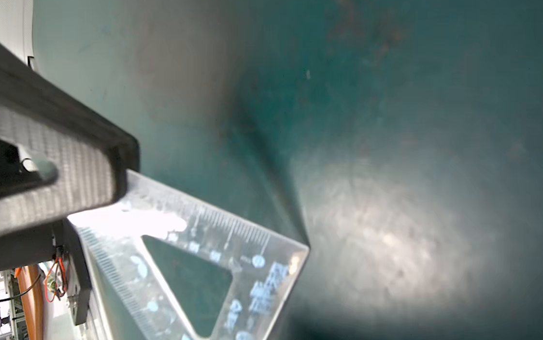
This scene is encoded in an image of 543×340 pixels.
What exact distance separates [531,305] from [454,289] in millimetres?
12

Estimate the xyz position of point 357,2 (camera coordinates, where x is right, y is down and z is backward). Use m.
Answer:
(0.020, -0.037, -0.082)

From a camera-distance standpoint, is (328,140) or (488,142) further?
(328,140)

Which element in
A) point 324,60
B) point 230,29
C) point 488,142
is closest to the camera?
point 488,142

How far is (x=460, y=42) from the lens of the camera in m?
0.067

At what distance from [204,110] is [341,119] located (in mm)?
64

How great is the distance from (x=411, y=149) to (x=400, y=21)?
26mm

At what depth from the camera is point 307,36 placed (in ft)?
0.303

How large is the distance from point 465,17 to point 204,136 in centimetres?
9.1

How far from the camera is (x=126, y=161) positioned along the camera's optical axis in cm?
8.6

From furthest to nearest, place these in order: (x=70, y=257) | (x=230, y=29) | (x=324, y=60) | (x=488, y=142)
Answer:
(x=70, y=257), (x=230, y=29), (x=324, y=60), (x=488, y=142)

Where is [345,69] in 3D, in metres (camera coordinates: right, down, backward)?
(0.018, -0.023, -0.085)

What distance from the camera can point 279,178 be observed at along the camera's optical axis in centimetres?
10.2

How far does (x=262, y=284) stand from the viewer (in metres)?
0.103

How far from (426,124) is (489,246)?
2.5 cm

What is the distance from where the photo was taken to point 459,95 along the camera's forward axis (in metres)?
0.067

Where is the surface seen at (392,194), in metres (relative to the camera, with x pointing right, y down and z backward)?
(0.027, 0.005, -0.077)

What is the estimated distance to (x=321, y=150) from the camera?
0.090 metres

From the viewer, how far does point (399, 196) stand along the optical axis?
2.98 inches

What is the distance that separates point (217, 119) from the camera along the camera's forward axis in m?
0.124

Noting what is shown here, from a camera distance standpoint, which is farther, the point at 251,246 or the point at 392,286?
the point at 251,246

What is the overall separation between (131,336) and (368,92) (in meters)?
0.213
